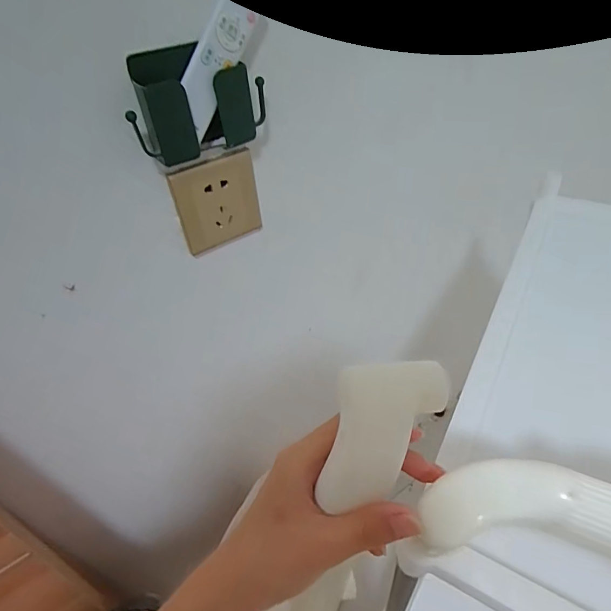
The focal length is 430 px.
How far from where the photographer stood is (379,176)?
650 mm

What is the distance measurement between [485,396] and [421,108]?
1.600 feet

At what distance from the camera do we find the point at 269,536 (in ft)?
0.71

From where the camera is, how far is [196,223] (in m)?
0.43

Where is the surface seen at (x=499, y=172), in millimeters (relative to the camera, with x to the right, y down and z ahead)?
(320, -219, 706)

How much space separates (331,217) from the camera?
2.106 feet

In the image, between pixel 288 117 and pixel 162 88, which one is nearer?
pixel 162 88

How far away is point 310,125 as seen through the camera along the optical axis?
55.7 cm

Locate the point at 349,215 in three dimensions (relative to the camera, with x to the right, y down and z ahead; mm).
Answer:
(67, -137, 652)

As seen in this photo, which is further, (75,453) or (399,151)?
(399,151)

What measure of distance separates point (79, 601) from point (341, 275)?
52.7cm

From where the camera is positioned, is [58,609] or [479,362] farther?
[58,609]

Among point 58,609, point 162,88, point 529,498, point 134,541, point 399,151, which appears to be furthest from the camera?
point 399,151

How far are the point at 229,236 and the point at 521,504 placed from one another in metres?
0.36

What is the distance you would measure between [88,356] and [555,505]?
455mm

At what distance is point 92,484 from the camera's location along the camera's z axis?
533mm

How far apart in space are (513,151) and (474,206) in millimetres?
101

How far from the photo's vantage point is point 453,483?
20.4 cm

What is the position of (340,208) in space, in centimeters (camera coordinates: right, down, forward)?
(5.3, -14.6, 64.2)

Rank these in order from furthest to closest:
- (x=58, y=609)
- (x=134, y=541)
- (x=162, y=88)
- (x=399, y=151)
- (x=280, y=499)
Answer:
(x=399, y=151), (x=134, y=541), (x=58, y=609), (x=162, y=88), (x=280, y=499)

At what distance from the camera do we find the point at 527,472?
0.631ft

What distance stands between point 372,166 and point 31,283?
0.46 metres

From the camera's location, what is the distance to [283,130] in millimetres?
541
